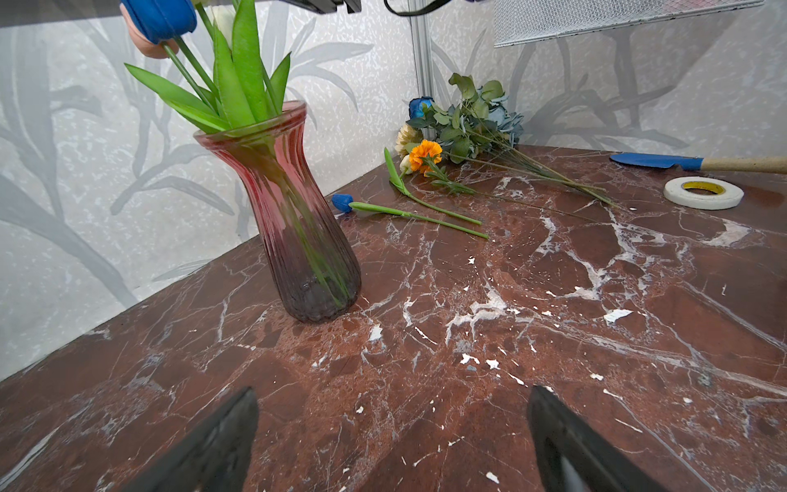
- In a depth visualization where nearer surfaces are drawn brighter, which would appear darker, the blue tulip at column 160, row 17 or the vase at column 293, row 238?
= the vase
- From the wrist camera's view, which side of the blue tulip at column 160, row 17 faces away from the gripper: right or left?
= left
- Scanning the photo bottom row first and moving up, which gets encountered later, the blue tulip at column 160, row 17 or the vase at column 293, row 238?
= the blue tulip
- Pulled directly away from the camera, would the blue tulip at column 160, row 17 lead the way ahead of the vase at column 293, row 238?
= no
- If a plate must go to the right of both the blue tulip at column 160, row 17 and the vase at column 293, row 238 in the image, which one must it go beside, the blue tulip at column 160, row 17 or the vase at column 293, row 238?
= the vase
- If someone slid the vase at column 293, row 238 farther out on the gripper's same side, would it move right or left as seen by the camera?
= left
